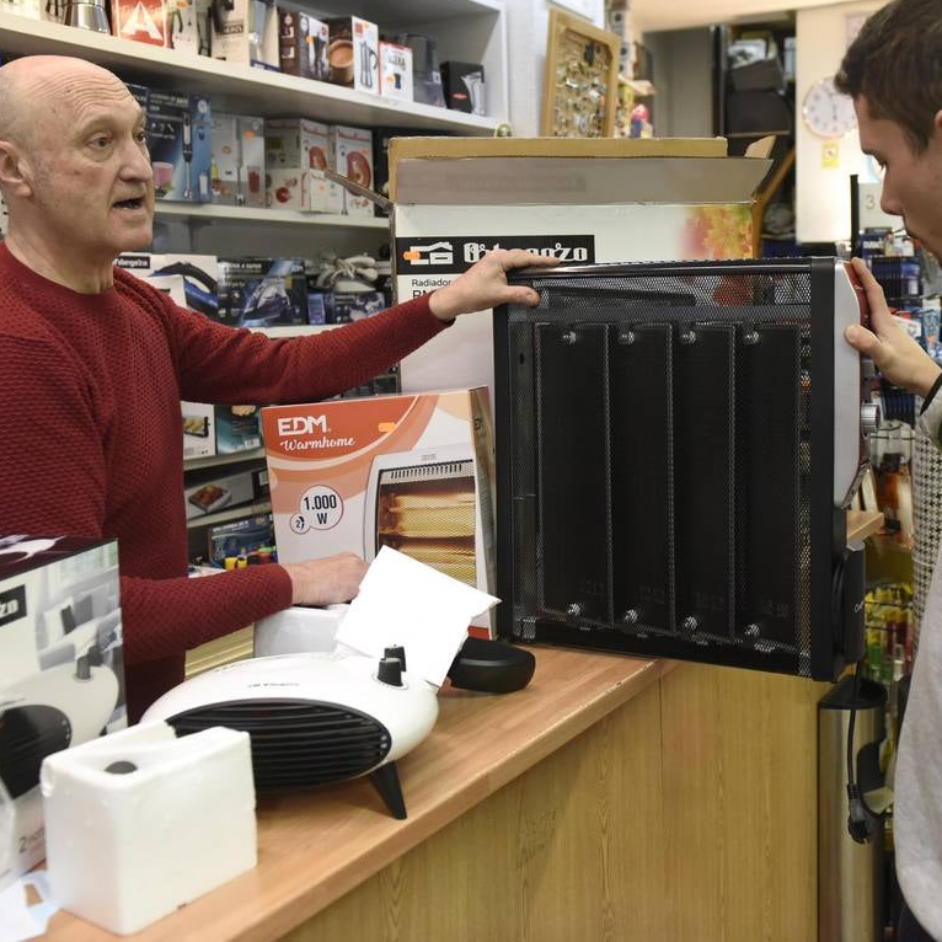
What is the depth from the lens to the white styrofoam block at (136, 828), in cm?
82.9
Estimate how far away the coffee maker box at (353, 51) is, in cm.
308.6
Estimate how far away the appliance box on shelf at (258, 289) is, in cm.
297.1
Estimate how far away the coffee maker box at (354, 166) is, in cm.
338.1
